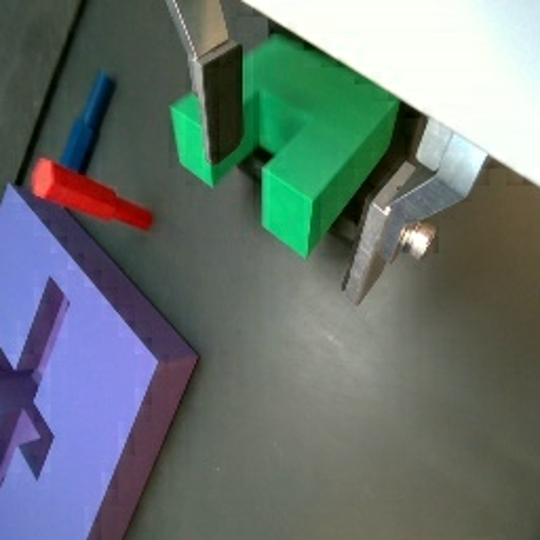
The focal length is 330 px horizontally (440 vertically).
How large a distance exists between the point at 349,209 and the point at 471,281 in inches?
3.36

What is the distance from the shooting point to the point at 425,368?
8.40 inches

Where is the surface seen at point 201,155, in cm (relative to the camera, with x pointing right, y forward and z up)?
(-3.7, 19.8, 5.3)

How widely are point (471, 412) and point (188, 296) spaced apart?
219 millimetres

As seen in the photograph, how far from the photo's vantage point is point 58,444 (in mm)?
264

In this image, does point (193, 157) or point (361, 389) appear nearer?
point (193, 157)

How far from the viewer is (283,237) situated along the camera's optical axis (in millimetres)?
182

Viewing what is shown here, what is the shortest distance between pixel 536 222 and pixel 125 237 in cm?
32.9

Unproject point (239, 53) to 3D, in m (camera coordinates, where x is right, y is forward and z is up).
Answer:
(-0.011, 0.151, 0.075)

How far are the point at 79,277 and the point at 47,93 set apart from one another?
0.761 feet

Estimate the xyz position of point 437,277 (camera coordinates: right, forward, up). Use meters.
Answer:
(0.114, 0.215, -0.003)

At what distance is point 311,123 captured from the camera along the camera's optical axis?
0.613ft

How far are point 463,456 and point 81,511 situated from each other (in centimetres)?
27.0

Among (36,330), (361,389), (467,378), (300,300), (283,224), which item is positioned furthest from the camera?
(36,330)

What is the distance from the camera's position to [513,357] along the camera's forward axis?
195 millimetres

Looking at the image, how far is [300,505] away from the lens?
0.777 ft

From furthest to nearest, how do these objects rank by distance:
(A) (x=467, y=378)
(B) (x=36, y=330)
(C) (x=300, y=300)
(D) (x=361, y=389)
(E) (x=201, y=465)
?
(B) (x=36, y=330), (E) (x=201, y=465), (C) (x=300, y=300), (D) (x=361, y=389), (A) (x=467, y=378)

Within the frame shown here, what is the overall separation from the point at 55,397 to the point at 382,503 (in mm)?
259

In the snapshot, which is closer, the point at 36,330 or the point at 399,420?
the point at 399,420

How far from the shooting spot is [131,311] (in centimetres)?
26.8

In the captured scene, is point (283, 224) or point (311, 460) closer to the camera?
point (283, 224)

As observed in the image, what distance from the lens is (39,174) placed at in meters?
0.230

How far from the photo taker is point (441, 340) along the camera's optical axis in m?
0.211
